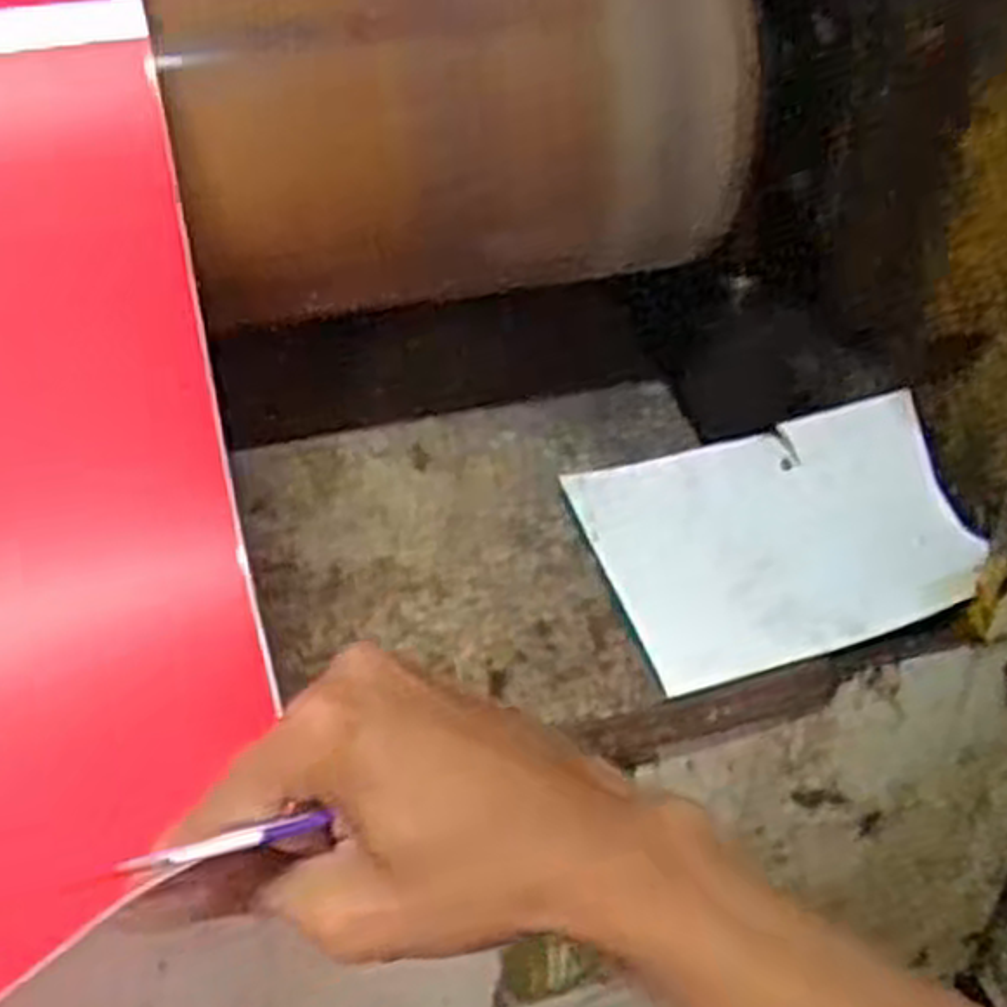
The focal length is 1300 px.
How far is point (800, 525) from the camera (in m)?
0.709
